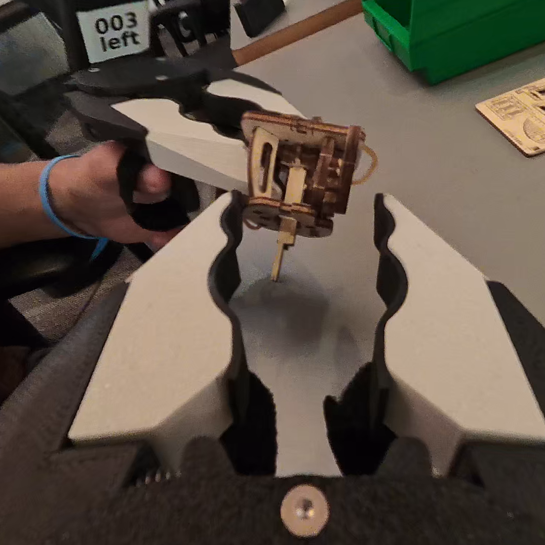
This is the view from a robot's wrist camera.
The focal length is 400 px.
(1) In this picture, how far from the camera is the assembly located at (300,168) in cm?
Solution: I'd estimate 13.9 centimetres.
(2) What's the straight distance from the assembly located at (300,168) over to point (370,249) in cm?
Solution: approx 15.8 centimetres
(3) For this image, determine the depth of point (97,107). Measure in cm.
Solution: Its depth is about 19.1 centimetres.
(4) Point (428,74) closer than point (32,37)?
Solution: Yes.
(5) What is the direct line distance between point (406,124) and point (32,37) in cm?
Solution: Around 471.2 centimetres.
